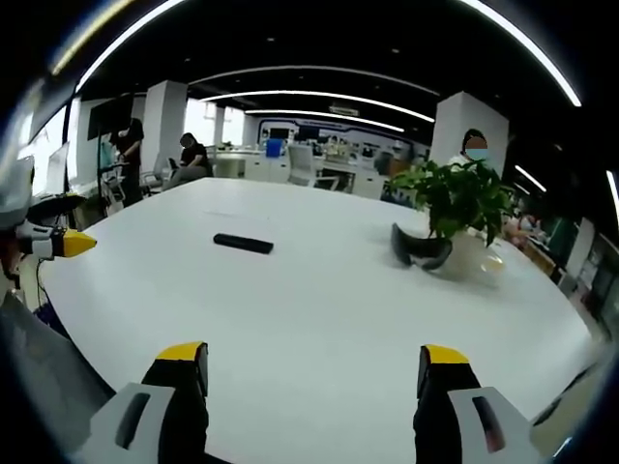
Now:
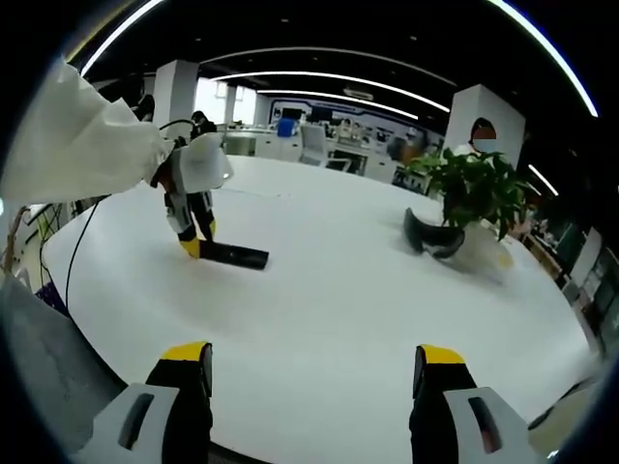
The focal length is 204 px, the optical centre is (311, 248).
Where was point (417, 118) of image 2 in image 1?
[402, 131]
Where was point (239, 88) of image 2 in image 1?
[227, 109]
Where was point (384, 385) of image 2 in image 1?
[377, 395]
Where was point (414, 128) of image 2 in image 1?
[400, 140]
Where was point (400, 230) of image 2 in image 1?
[388, 245]
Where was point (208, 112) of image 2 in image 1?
[197, 134]
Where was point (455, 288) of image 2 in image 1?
[445, 297]
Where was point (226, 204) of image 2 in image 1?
[218, 228]
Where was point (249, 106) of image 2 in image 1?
[237, 127]
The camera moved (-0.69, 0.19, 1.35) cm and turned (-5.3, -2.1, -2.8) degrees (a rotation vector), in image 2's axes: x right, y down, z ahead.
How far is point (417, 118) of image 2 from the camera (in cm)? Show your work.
Match in image 1: (402, 131)
Lens distortion: too large to triangulate
Depth ≈ 394.2 cm
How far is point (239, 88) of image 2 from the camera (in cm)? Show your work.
Match in image 1: (227, 109)
Lens distortion: too large to triangulate
Depth ≈ 398.3 cm
